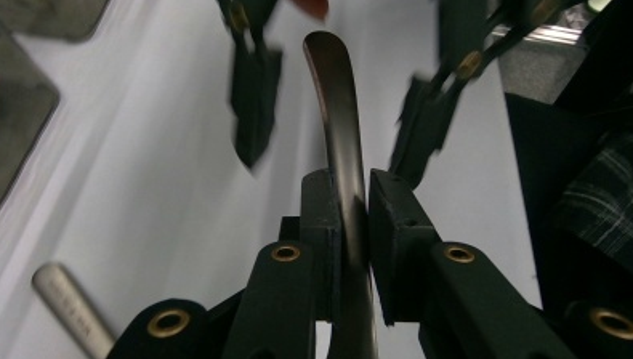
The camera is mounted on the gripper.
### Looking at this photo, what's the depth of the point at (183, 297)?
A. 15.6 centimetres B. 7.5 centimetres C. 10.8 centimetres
A. 15.6 centimetres

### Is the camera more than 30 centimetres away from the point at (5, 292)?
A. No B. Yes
A. No

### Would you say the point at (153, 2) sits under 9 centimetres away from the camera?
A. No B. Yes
A. No

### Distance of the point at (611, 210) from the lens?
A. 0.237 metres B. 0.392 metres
A. 0.237 metres

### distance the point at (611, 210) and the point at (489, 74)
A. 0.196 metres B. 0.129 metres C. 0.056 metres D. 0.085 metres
B. 0.129 metres

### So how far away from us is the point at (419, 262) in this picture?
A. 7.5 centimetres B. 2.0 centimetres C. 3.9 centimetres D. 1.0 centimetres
A. 7.5 centimetres

